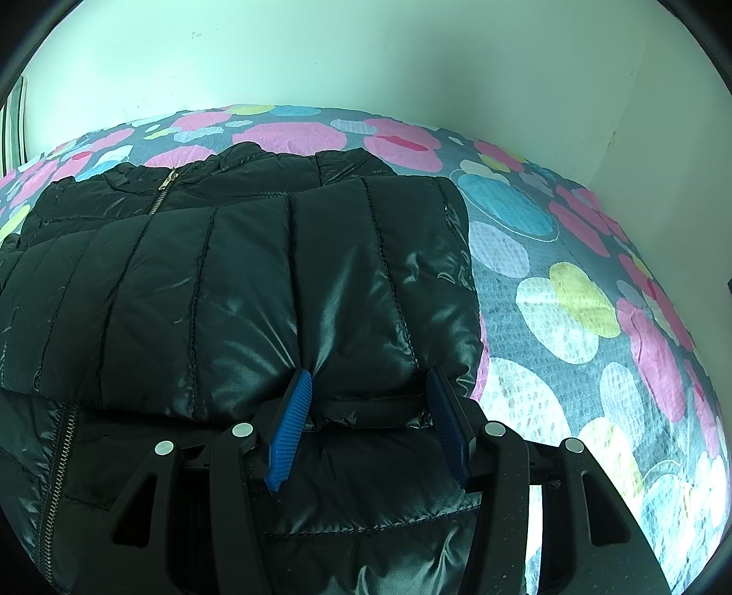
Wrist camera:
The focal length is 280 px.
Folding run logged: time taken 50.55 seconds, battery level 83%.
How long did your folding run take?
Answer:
The folding run took 50.55 seconds.
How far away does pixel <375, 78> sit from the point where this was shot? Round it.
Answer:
43 centimetres
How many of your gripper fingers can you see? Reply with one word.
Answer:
Two
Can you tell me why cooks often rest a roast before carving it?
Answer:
To keep it juicy
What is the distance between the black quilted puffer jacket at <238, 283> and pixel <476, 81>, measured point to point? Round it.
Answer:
64 centimetres
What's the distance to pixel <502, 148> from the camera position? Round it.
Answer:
55 centimetres
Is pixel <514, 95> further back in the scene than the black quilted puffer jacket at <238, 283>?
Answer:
yes
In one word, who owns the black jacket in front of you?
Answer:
Unknown
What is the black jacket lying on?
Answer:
A colourful spotted bed cover
